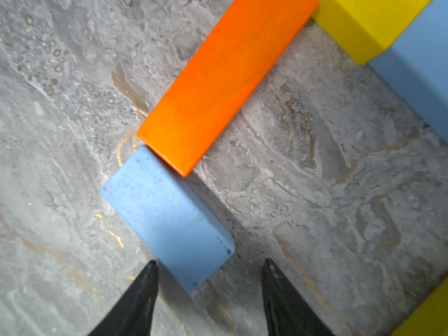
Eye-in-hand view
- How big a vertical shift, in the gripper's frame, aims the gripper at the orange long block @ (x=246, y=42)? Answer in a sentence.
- Nudge it 0.095 metres up.
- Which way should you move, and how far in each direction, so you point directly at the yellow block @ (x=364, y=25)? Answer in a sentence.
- It needs 0.061 metres right and 0.101 metres up.
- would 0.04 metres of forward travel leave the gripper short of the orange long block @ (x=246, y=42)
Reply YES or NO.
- NO.
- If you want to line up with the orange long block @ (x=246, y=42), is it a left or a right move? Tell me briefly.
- Right!
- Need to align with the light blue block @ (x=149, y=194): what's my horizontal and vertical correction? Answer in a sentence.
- Correction is 0.028 metres left and 0.041 metres up.
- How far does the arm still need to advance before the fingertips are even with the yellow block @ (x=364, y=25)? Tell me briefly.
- Looks like 0.030 metres.
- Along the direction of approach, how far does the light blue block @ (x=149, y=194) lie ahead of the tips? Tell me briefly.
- Approx. 0.005 metres.
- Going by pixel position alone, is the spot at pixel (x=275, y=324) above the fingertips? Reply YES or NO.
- NO.
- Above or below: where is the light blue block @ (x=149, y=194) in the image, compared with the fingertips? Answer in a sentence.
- The light blue block @ (x=149, y=194) appears above the fingertips in the image.
